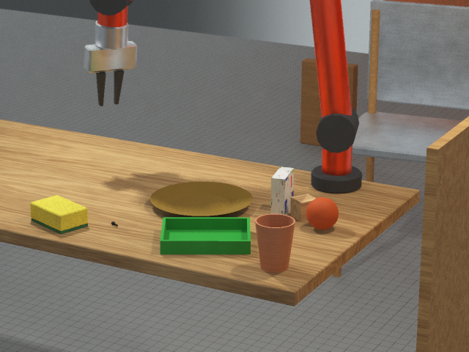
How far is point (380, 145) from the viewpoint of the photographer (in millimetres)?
4202

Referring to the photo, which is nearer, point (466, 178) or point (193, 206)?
point (466, 178)

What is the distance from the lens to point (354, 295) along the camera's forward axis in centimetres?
421.8

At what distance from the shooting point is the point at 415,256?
453.7 cm

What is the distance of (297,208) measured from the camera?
2.76m

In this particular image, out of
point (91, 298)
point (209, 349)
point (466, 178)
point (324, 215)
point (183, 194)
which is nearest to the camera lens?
point (466, 178)

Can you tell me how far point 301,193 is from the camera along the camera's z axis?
9.583 ft

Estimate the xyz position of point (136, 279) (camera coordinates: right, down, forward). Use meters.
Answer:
(-0.322, 0.339, 4.341)

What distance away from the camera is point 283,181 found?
107.72 inches

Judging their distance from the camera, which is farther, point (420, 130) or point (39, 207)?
point (420, 130)

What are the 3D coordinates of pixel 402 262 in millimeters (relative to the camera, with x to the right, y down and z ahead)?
(572, 293, 4487)

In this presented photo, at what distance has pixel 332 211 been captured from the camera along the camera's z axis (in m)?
2.68

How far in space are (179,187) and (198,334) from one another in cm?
113.0

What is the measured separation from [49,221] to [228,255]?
39.1cm

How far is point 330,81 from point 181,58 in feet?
14.57

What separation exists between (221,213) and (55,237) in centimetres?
35.2

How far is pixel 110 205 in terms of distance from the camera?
284.0cm
